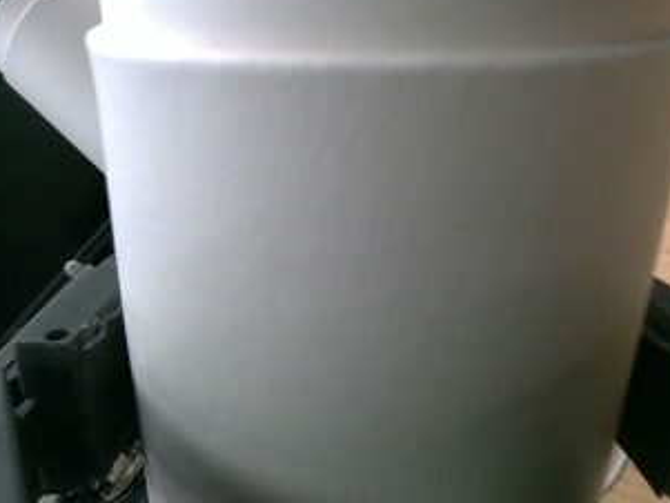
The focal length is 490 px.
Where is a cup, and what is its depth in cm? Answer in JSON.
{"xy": [381, 281], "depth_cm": 4.7}
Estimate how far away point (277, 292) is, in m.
0.049
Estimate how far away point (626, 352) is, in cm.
6.1
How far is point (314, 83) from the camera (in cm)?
4.1
